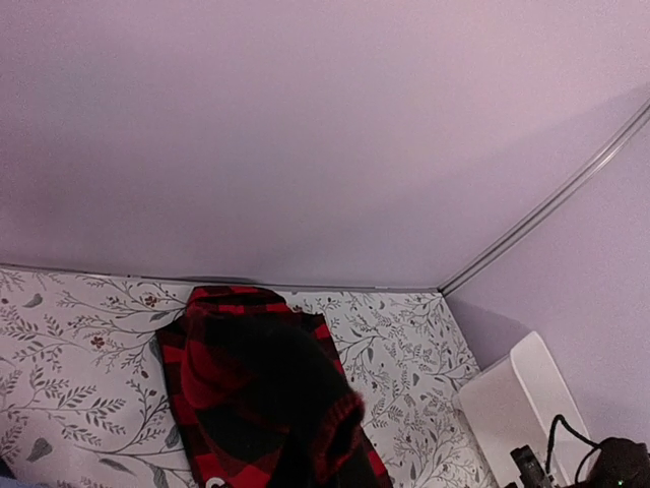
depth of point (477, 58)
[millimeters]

327 mm.

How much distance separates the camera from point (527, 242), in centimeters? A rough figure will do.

79 cm.

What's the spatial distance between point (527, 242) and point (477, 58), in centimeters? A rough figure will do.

62 cm.

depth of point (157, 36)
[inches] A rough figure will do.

8 in.

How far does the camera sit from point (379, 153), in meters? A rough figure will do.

0.41 m.

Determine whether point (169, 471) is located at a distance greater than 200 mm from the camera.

Yes.

